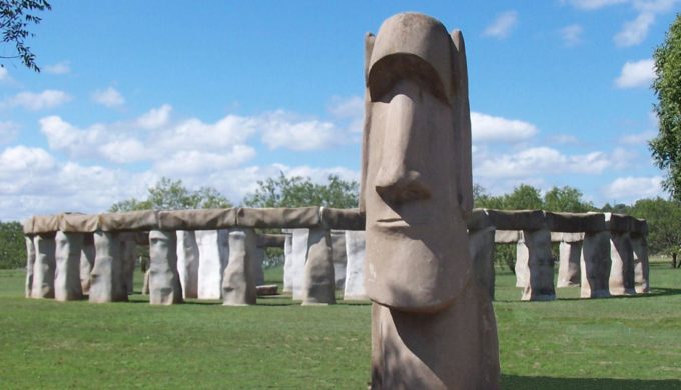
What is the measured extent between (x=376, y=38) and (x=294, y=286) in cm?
1784

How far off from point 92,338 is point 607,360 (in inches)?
275

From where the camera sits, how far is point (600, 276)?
22.0m

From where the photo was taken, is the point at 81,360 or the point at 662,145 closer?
the point at 81,360

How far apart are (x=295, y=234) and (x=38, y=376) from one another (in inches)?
614

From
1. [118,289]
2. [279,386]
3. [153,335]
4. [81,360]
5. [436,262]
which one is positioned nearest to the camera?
[436,262]

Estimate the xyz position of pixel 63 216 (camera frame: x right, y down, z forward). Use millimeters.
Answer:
(-6625, 515, 20922)

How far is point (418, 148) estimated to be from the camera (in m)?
5.86

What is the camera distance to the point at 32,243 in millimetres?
22938

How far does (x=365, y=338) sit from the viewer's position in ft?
40.2

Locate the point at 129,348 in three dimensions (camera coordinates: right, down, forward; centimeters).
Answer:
(-275, 200, 1140)

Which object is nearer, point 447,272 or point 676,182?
point 447,272

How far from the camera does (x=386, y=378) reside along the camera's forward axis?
19.5 feet

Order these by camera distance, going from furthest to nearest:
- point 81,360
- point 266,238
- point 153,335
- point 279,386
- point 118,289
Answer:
point 266,238 > point 118,289 > point 153,335 > point 81,360 > point 279,386

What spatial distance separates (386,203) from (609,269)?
17471mm

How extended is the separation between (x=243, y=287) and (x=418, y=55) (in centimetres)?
1406

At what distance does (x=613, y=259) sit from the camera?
24.1 m

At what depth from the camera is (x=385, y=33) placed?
6047 millimetres

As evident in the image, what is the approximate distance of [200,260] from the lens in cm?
2598

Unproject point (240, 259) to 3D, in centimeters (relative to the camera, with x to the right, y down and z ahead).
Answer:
(-222, 144, 1945)

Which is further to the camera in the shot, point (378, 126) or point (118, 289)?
point (118, 289)

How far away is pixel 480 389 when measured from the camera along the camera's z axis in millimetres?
5949

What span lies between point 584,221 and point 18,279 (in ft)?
80.0
